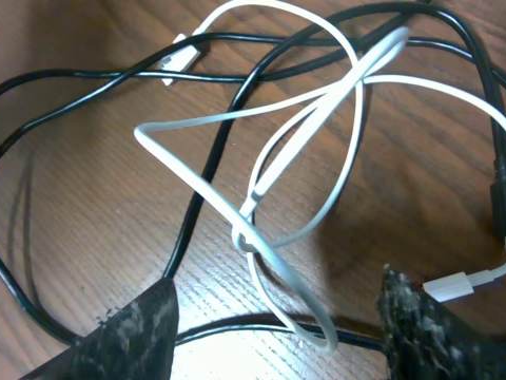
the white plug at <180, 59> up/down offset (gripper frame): Up: 58 mm.
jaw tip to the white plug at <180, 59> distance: 150 mm.
